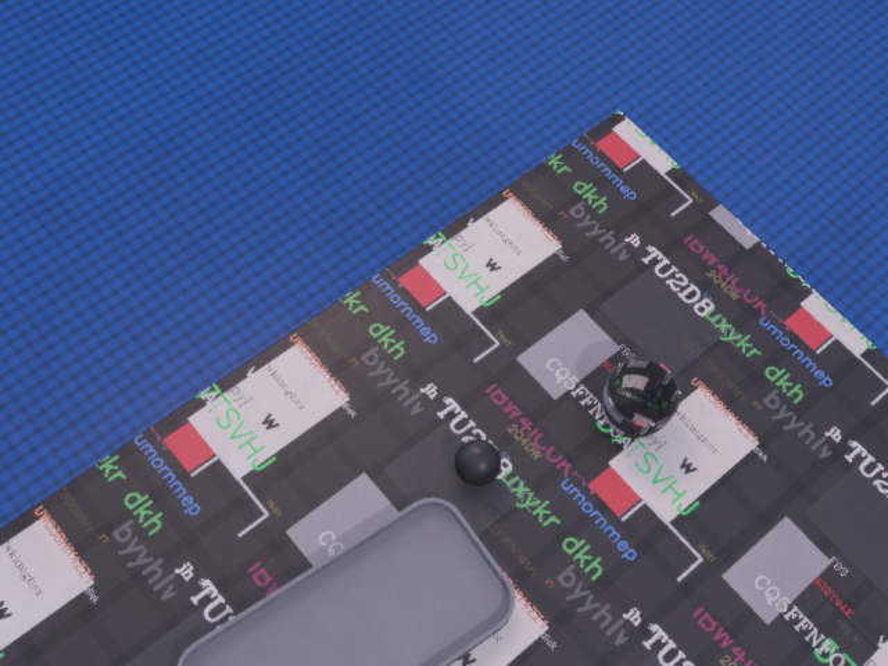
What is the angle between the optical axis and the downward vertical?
28°
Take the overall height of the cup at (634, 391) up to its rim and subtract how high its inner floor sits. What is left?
0.047 m
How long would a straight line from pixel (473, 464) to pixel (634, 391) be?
0.191 m
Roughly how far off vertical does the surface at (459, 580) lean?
90°
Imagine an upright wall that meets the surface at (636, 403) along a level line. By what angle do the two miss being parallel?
90°
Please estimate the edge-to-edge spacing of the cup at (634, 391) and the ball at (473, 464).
0.110 m
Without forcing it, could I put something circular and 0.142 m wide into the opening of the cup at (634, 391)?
no
